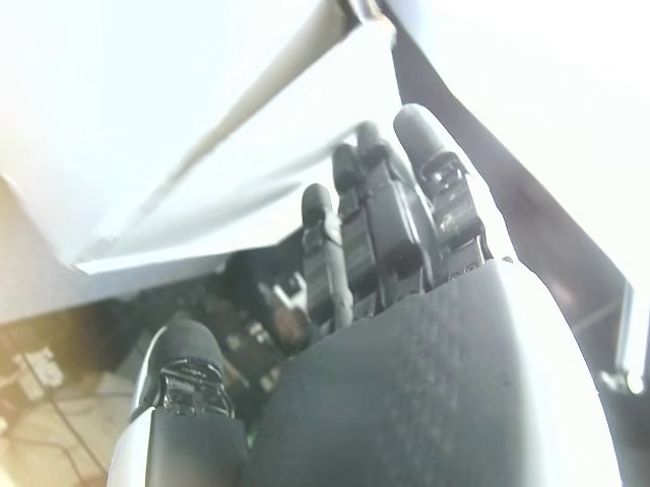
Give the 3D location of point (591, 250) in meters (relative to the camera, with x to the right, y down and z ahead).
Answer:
(0.303, -0.011, 0.413)

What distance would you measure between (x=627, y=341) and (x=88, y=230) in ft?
1.648

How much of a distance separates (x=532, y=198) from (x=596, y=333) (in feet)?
0.616

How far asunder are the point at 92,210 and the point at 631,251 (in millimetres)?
490

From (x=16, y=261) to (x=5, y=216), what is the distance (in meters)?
0.075

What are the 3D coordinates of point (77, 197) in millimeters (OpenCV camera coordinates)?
(-92, -21, 112)

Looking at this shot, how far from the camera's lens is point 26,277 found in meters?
0.360

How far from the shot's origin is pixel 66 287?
42.9 centimetres

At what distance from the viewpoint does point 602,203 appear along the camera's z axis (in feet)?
1.208

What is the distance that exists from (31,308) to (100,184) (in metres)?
0.449

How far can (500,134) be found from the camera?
406 mm

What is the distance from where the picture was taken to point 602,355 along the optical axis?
40.0 cm

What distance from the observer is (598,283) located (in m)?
0.418

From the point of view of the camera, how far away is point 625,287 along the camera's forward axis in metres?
0.397

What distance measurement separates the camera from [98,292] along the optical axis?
1.648ft

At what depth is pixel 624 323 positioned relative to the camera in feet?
1.278

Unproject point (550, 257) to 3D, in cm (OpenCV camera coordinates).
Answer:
(27.5, -0.2, 45.1)
